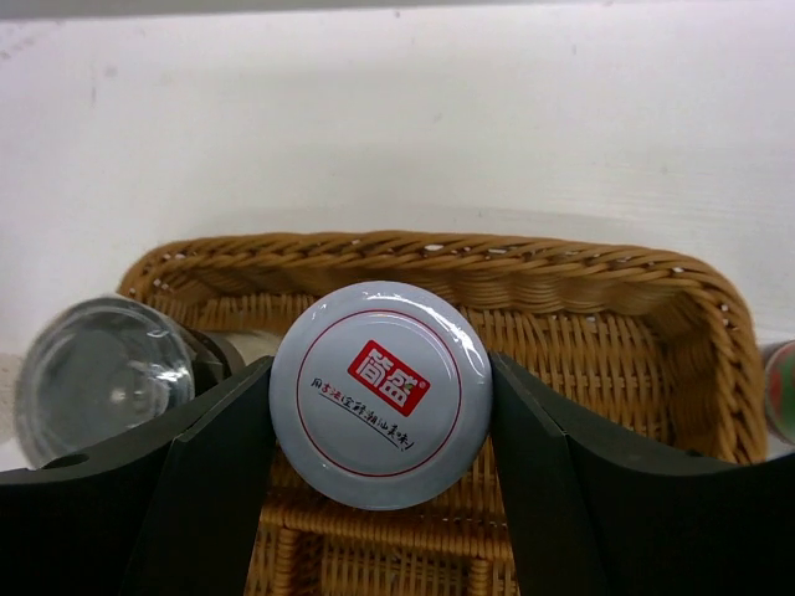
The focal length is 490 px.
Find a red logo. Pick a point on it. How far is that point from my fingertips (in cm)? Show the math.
Where the fingertips would meet: at (383, 365), depth ≈ 14.9 cm
Red logo: at (377, 369), depth ≈ 12.8 cm
Ahead = object depth - fingertip depth = 12.8 - 14.9 = -2.1 cm
Right of the fingertips ≈ -0.1 cm
Down from the fingertips ≈ -0.2 cm
Distance = √(ahead² + right² + down²) = √((-2.1)² + (-0.1)² + (-0.2)²) = 2.1 cm
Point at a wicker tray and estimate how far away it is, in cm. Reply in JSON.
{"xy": [639, 334], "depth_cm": 24.4}
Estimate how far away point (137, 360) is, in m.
0.15
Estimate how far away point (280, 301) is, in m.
0.28
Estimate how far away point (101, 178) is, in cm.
33.7
